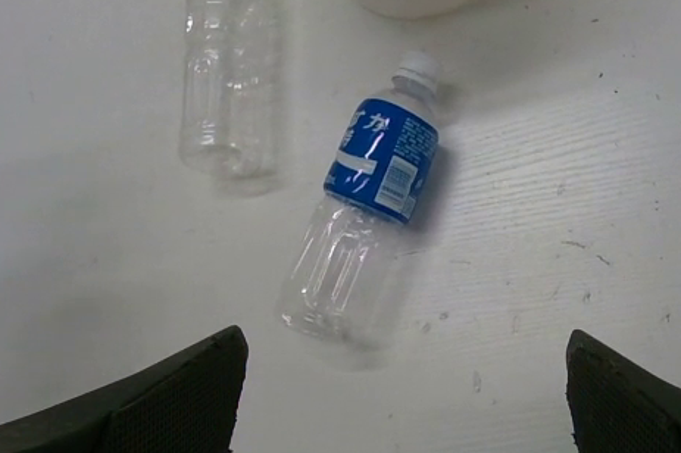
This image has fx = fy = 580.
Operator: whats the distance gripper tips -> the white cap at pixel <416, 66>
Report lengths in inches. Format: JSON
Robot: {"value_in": 11.5}
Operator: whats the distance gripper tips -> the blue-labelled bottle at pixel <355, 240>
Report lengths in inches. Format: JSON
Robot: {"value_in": 11.5}
